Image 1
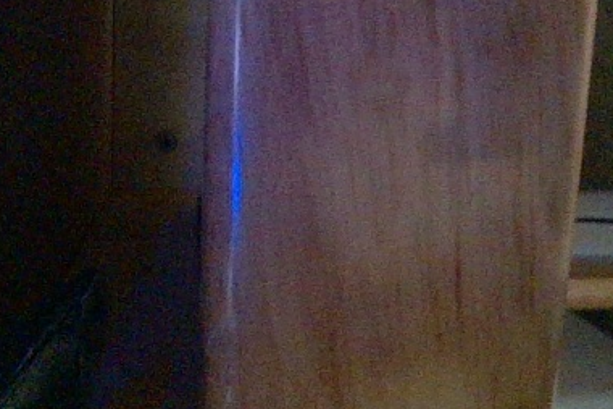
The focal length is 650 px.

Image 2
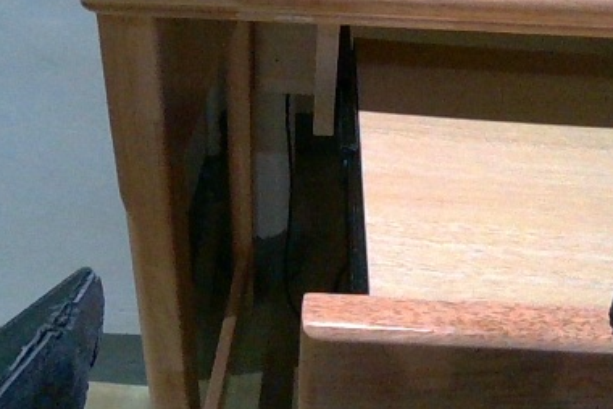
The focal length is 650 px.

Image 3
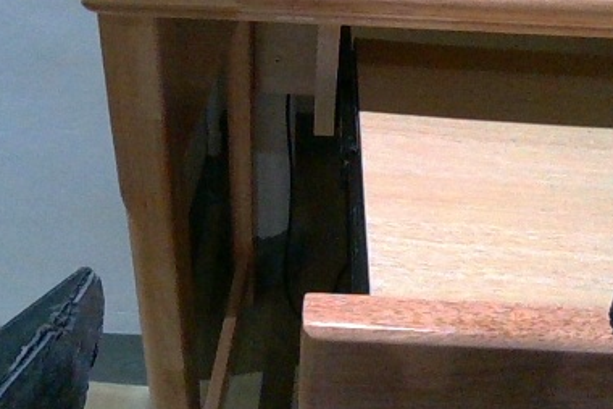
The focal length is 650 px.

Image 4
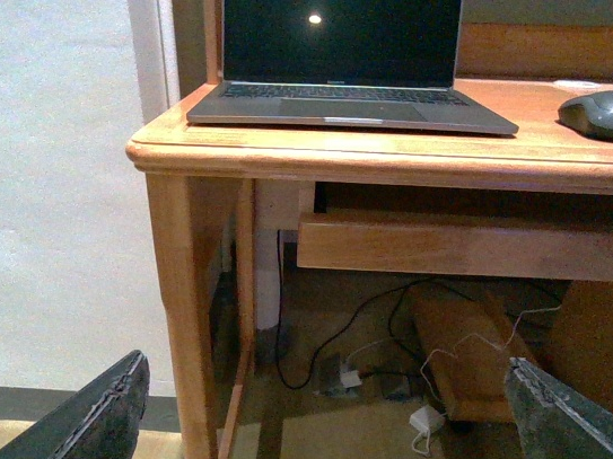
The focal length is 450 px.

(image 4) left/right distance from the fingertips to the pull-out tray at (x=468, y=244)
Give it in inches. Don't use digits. Six inches right
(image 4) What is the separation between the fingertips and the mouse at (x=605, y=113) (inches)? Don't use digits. Seventeen inches
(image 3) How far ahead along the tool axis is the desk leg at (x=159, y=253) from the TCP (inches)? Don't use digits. Eleven inches
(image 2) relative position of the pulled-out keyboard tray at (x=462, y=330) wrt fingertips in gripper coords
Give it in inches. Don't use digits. Two inches right; three inches down; three inches forward
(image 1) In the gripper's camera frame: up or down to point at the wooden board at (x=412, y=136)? Up
